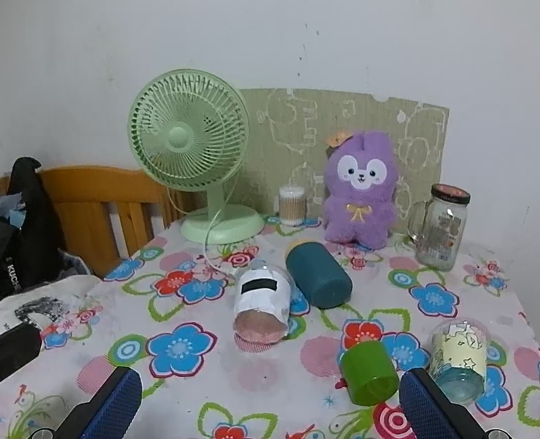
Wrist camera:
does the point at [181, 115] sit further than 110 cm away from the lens no
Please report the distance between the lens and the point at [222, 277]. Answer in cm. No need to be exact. Approximately 48 cm.
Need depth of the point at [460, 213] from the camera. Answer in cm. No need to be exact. Its depth is about 45 cm.
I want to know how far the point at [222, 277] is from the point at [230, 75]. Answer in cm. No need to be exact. Around 44 cm, point to point.
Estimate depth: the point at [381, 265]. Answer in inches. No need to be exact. 20 in or so.
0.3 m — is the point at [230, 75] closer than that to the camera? no
